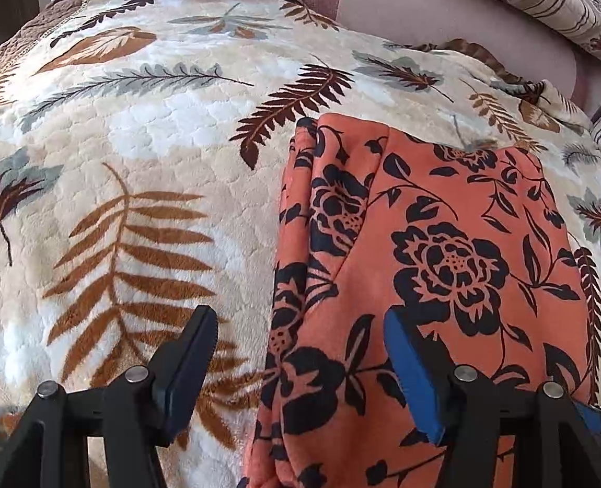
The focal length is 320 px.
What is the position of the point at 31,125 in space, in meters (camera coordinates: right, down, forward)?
(-0.253, -0.107, 0.206)

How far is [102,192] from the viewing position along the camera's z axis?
0.608ft

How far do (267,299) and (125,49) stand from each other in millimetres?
358

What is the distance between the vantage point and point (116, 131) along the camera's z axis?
222mm

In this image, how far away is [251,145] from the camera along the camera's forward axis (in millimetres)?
246

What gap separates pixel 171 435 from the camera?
0.065 m

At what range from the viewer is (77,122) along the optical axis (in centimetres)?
21.9

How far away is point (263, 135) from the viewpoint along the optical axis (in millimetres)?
256

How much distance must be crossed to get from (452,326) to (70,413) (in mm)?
160

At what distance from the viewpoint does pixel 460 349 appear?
13.8 centimetres

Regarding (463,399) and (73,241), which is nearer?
(463,399)

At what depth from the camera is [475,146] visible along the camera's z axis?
1.096 ft

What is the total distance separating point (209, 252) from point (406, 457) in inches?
5.92

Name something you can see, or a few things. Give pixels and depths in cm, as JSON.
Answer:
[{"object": "folded orange floral garment", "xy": [430, 245], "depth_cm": 16.5}, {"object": "blanket", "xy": [101, 141], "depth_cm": 21.2}]

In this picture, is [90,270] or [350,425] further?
[90,270]

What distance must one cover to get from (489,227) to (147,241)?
21.2 centimetres

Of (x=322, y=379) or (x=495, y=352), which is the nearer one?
(x=322, y=379)

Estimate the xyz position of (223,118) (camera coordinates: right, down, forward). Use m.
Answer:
(-0.067, -0.108, 0.258)
